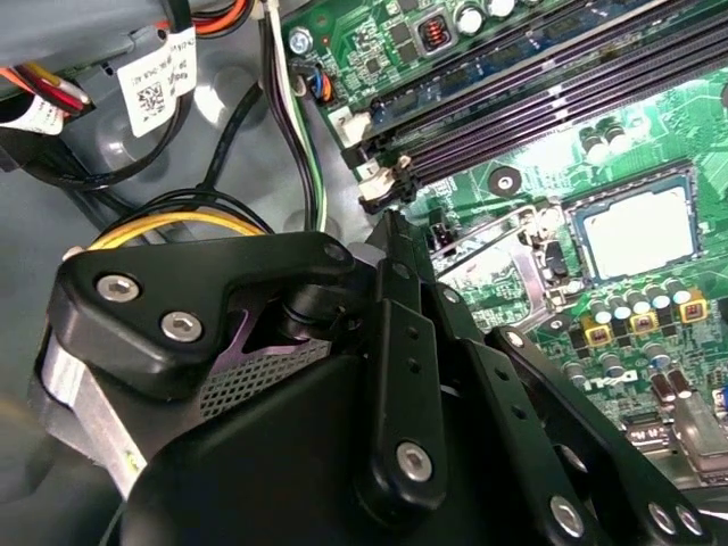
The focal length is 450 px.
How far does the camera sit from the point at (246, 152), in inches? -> 7.1 inches.
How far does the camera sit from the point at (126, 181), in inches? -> 7.6 inches.
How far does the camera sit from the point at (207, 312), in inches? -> 3.1 inches.
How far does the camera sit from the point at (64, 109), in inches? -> 4.2 inches.
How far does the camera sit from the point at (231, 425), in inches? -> 2.6 inches.
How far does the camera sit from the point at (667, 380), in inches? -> 8.3 inches.
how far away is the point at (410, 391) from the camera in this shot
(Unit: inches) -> 3.1 inches.
